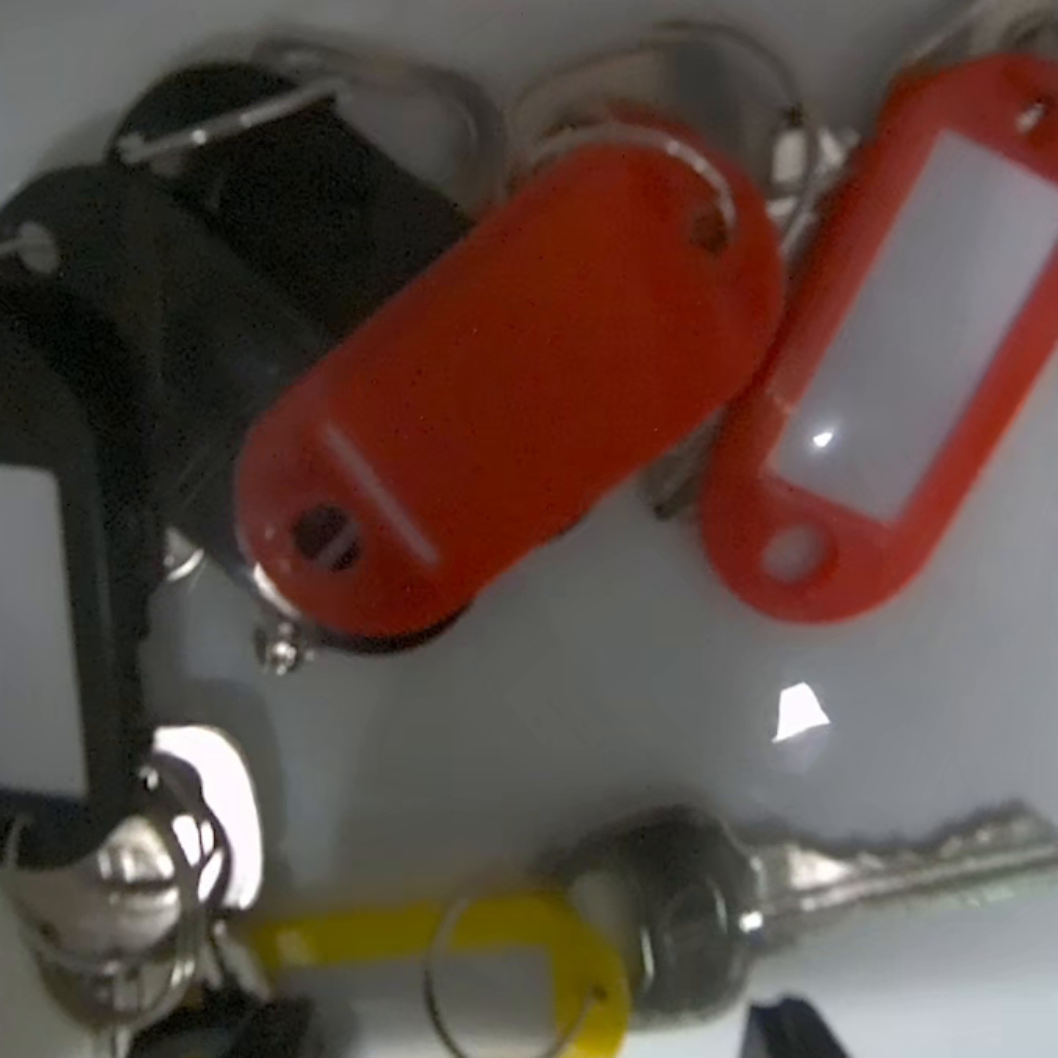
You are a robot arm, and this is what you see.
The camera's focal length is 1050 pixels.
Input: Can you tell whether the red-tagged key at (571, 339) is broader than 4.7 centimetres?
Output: Nope
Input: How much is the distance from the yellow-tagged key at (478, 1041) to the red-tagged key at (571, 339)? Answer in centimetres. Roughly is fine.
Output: 7 centimetres
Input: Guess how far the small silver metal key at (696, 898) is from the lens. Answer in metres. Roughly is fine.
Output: 0.11 metres
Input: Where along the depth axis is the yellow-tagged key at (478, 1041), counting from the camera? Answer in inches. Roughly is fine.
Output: 4 inches
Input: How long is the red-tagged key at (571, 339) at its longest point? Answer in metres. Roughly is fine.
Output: 0.05 metres
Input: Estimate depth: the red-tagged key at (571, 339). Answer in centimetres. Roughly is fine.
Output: 9 centimetres
